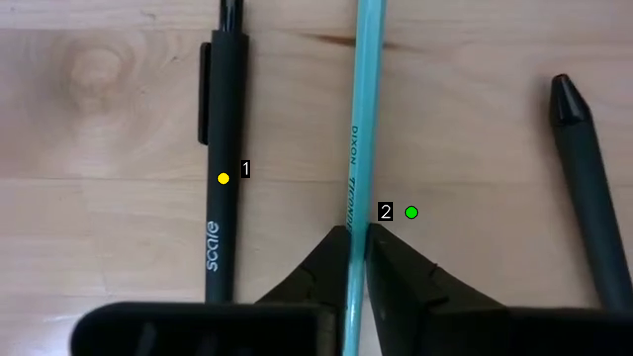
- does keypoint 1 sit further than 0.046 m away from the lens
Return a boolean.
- True
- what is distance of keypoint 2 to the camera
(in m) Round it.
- 0.11 m
